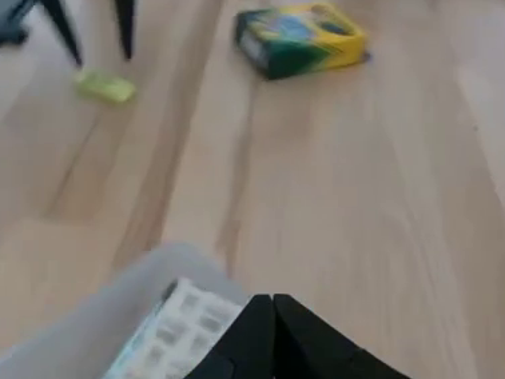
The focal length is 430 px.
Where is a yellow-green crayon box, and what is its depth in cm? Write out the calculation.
Pixel: (295, 39)
Endpoints: (240, 47), (364, 31)
Apparent span = √((364 − 240)² + (47 − 31)²) = 125 px
True span ≈ 11.3 cm
Distance = focal length × true span ÷ apparent span = 430 × 11.3 ÷ 125 = 38.9 cm
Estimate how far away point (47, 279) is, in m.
0.246
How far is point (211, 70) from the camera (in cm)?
37.9
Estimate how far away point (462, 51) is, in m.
0.434
